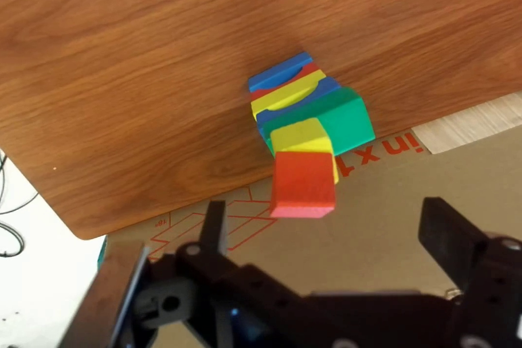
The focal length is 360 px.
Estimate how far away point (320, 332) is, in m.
0.074
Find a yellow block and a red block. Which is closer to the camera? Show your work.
Yellow block: at (297, 89), depth ≈ 27.0 cm
Red block: at (304, 193), depth ≈ 17.4 cm
Compare the depths: 17.4 < 27.0
Closer to the camera: red block
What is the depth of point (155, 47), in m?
0.316
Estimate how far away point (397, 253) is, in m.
0.316
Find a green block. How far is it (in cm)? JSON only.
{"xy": [339, 109], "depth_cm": 20.7}
